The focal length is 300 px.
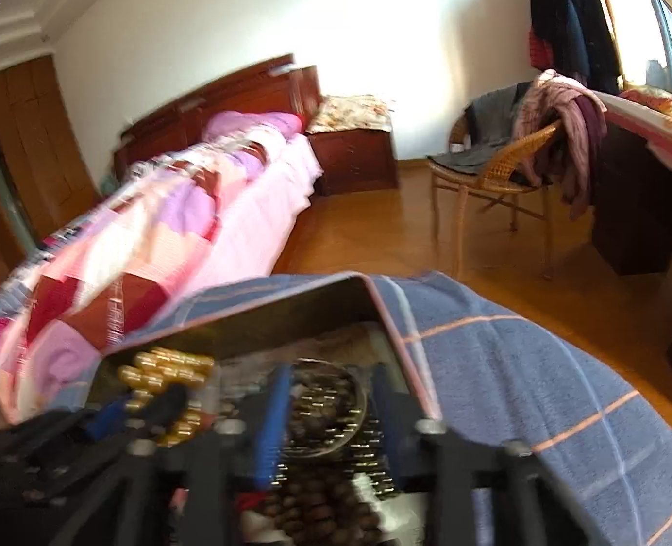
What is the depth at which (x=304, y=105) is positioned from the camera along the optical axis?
175.7cm

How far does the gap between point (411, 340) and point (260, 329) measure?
94 mm

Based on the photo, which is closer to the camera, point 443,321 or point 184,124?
point 443,321

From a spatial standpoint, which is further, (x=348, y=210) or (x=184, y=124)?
(x=184, y=124)

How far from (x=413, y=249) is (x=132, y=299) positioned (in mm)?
1163

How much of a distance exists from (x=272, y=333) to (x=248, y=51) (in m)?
2.390

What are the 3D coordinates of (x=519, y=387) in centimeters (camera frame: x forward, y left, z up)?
(13.0, -10.0, -5.9)

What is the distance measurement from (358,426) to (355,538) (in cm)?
5.4

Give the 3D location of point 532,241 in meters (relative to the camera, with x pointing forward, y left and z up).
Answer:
(1.183, -0.931, 0.167)

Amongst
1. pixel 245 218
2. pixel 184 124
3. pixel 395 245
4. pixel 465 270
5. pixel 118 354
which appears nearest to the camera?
pixel 118 354

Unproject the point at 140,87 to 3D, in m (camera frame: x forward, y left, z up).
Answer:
(1.864, 1.727, 1.737)

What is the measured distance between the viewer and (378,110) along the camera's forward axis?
165.6cm

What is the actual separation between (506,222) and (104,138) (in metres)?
3.559

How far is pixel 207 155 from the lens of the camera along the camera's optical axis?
1.475 metres

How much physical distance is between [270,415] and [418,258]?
127.0 centimetres

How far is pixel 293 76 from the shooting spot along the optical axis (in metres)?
1.690

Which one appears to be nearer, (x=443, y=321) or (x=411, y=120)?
(x=443, y=321)

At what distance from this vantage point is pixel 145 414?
0.098 metres

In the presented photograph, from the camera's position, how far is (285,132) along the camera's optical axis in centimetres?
160.2

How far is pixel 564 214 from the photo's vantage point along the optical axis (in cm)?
130.2

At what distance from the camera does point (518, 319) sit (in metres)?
0.171

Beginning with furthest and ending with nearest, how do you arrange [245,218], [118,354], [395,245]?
[395,245]
[245,218]
[118,354]

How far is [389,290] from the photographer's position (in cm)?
22.4
